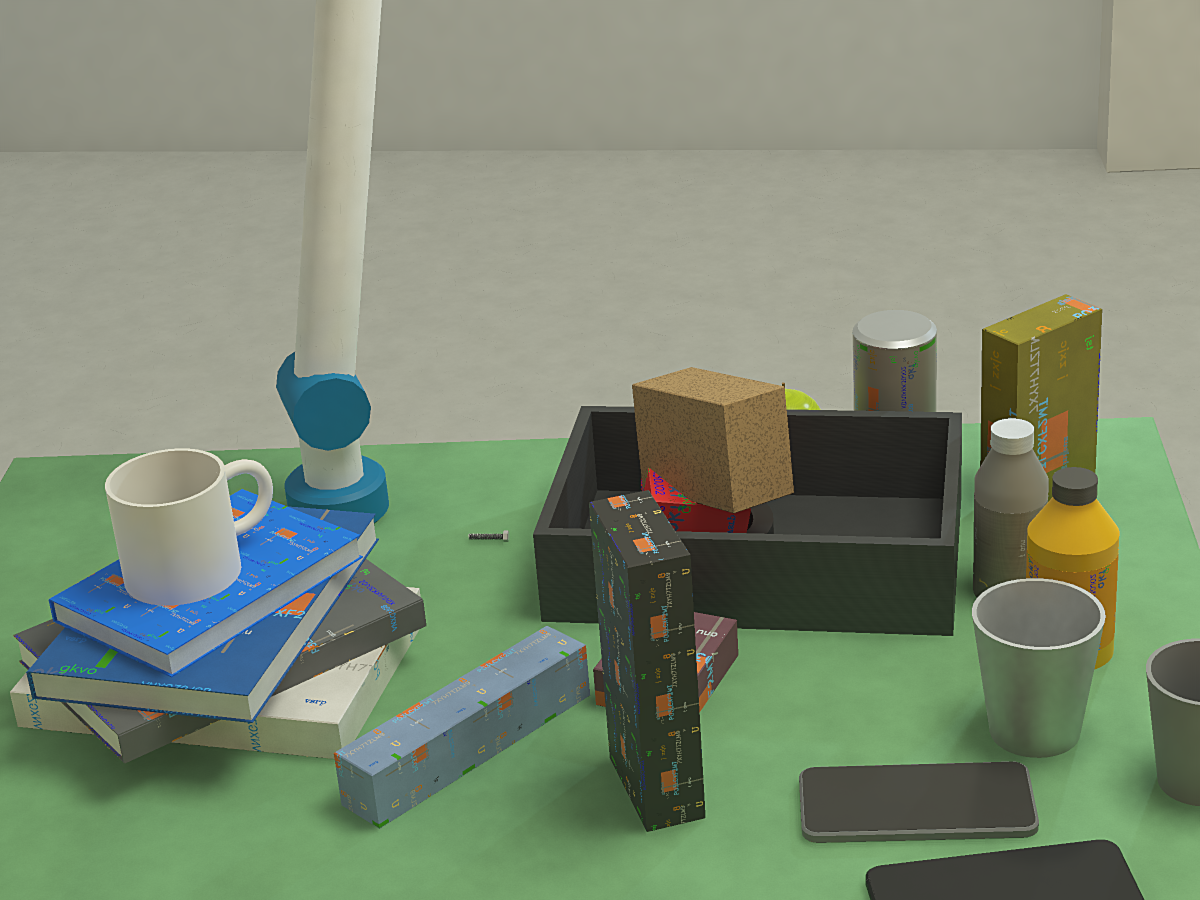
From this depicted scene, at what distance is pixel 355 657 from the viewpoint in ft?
5.154

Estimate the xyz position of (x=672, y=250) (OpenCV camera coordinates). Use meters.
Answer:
(0.145, -0.400, 4.503)

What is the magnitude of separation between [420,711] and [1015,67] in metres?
3.570

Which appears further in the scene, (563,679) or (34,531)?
(34,531)

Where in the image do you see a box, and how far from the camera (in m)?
(1046,380), 1.693 m

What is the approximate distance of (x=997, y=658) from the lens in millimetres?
1435

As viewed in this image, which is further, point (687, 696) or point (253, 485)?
point (253, 485)

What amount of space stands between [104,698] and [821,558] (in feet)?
1.651

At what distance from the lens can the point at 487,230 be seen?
4660 mm

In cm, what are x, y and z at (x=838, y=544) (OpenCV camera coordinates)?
(16.8, 6.6, 157.9)

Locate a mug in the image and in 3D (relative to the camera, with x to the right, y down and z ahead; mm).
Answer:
[180,532], at (-281, 55, 1503)

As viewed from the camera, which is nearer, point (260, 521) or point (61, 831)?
point (61, 831)

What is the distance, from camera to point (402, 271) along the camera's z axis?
4503mm

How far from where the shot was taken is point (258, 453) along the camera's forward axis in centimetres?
191.8

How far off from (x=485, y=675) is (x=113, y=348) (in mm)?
2905

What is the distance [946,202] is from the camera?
4.623m

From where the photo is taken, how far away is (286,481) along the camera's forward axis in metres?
1.802

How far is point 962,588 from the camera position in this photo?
165.4cm

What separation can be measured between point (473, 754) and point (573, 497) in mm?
285
